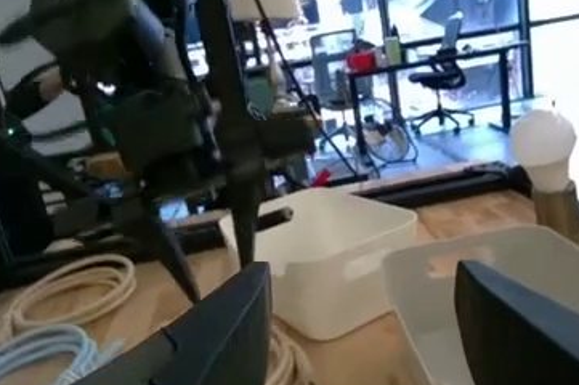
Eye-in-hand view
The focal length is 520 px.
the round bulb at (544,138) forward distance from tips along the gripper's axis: 14.3 in.
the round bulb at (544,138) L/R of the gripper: Right.
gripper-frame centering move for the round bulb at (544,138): Right by 7.3 in and down by 2.2 in.
